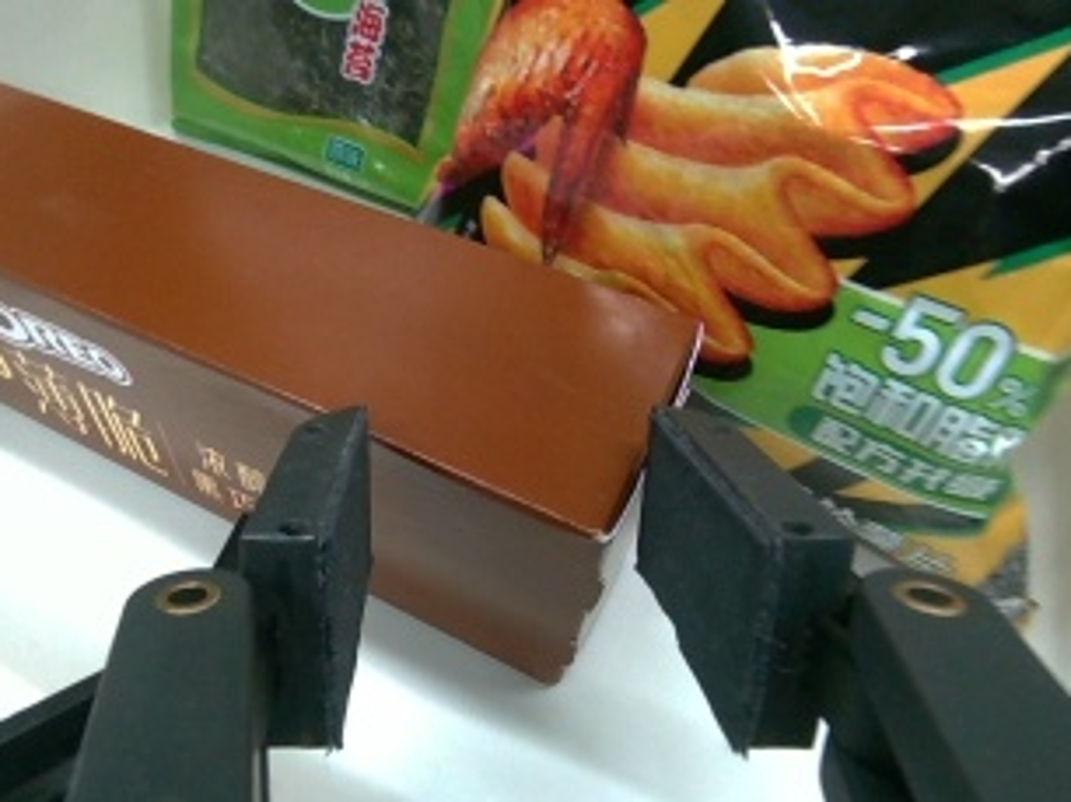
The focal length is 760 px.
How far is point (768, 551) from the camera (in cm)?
6.9
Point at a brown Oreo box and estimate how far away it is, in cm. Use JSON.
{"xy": [229, 299], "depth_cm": 13.0}
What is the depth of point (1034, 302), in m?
0.109
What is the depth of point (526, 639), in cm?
13.1
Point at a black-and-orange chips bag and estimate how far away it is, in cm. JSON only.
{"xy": [894, 225], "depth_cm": 11.4}
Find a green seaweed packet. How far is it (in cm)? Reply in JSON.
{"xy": [299, 68], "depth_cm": 21.8}
